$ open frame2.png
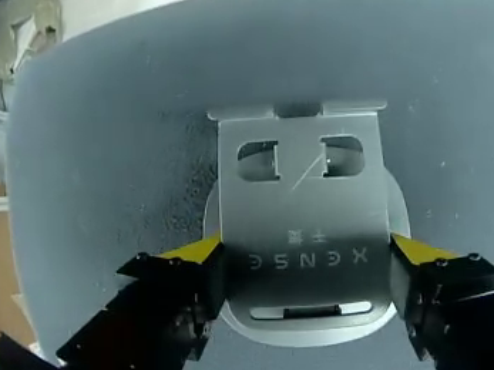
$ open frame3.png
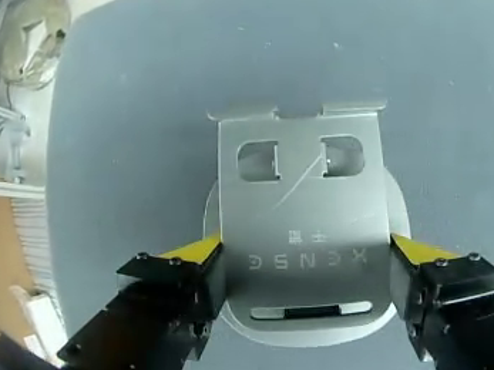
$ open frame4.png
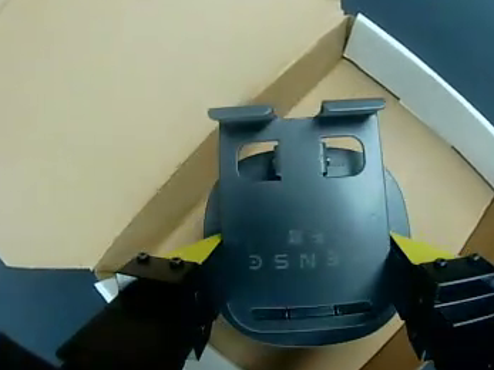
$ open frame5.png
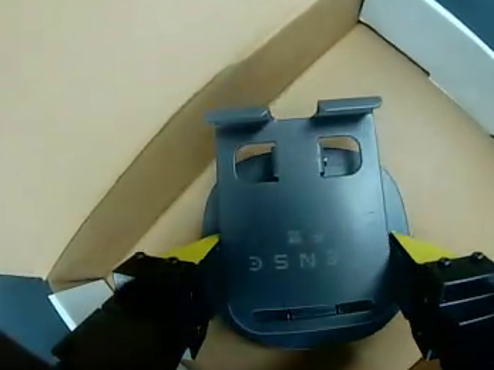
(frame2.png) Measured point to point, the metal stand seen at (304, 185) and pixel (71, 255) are 16 centimeters apart.
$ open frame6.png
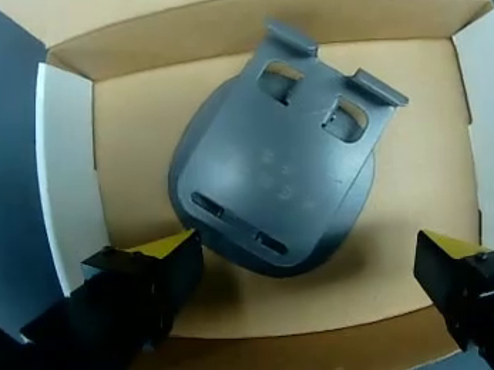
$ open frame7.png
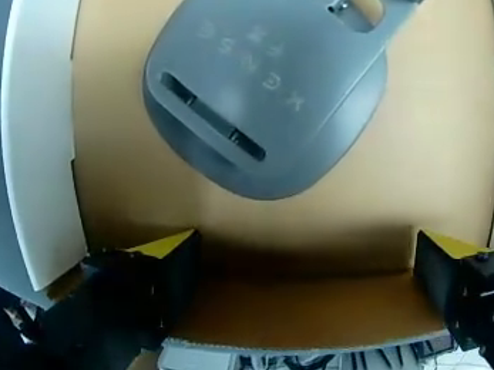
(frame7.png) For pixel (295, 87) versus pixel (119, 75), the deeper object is pixel (119, 75).
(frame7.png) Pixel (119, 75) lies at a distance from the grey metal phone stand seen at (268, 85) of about 8 centimeters.
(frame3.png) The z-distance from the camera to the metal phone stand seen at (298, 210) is 11 centimeters.
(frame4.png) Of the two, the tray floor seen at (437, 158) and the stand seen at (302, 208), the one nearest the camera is the stand.
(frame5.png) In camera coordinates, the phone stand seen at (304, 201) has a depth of 11 centimeters.
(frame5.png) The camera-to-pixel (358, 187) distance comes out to 11 centimeters.
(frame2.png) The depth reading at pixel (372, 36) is 12 centimeters.
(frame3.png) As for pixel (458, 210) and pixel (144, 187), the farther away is pixel (144, 187).
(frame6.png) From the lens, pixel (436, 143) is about 12 centimeters away.
